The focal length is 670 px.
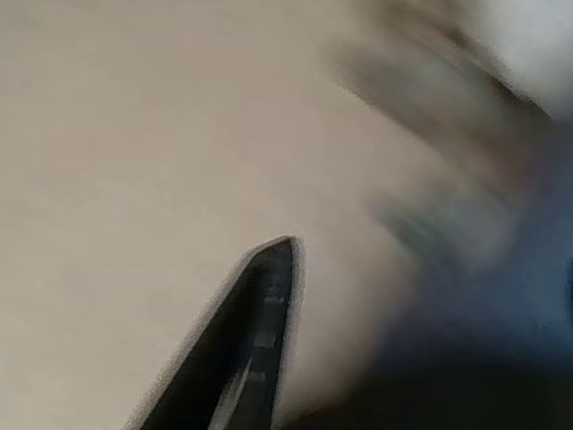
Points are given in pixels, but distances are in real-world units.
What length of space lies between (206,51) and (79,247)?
0.339 meters

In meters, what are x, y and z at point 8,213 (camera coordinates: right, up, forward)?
(-0.360, -0.001, 0.943)

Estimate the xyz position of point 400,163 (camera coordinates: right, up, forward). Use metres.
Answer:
(0.172, 0.077, 1.000)

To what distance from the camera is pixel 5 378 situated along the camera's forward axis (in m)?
0.880

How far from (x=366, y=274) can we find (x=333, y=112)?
251mm

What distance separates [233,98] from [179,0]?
0.562 ft

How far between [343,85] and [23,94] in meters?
0.446

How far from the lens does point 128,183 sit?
967 mm

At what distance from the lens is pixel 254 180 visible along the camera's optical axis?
0.980 metres

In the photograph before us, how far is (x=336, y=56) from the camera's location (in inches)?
41.45

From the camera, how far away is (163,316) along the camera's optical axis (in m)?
0.914

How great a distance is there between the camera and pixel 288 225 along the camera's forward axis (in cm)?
96.3

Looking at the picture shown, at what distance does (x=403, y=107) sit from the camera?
40.17 inches

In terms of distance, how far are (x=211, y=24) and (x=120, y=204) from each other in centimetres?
30.7

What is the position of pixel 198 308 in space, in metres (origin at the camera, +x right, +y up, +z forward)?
(-0.116, -0.127, 0.920)

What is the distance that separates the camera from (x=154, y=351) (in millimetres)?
899

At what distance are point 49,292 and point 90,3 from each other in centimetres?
42.4

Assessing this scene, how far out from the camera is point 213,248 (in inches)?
37.25
